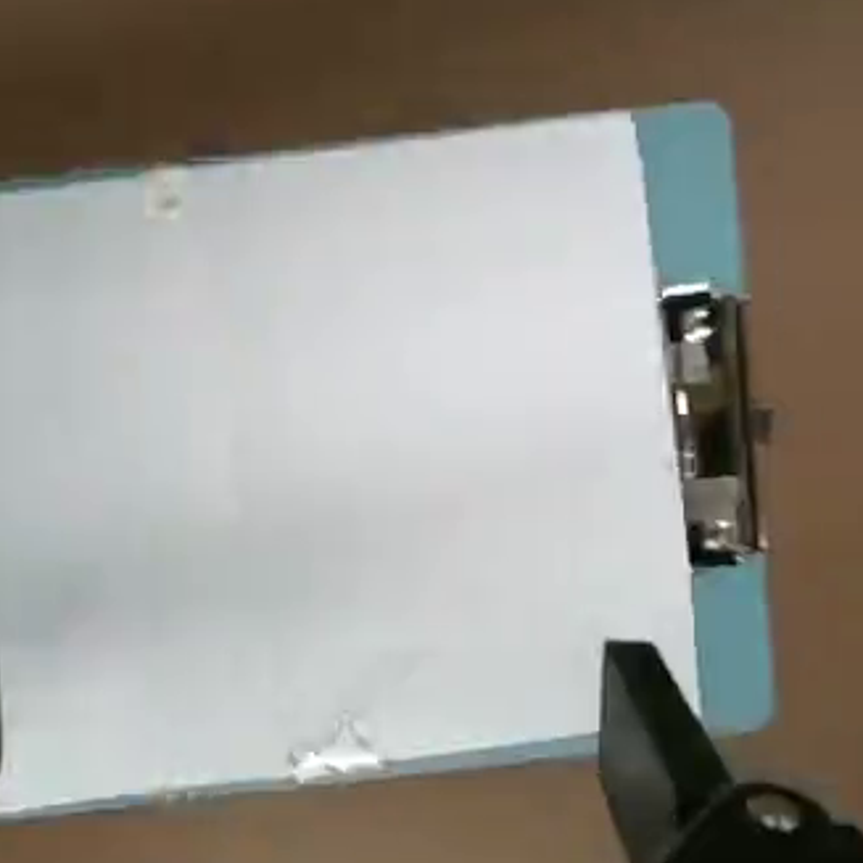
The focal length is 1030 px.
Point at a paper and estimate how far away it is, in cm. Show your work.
Pixel: (283, 452)
Endpoints: (189, 170), (267, 780)
Size in the image = √((267 − 189)² + (780 − 170)²) = 615 px
Physical size ≈ 21.4 cm
Distance = focal length × physical size / size in the image = 1030 × 21.4 / 615 = 35.8 cm
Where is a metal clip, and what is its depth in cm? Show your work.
Pixel: (716, 420)
Endpoints: (705, 286), (738, 561)
Size in the image = √((738 − 705)² + (561 − 286)²) = 277 px
Physical size ≈ 9.5 cm
Distance = focal length × physical size / size in the image = 1030 × 9.5 / 277 = 35.3 cm
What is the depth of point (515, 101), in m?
0.344
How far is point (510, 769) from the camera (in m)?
0.362
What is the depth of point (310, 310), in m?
0.346
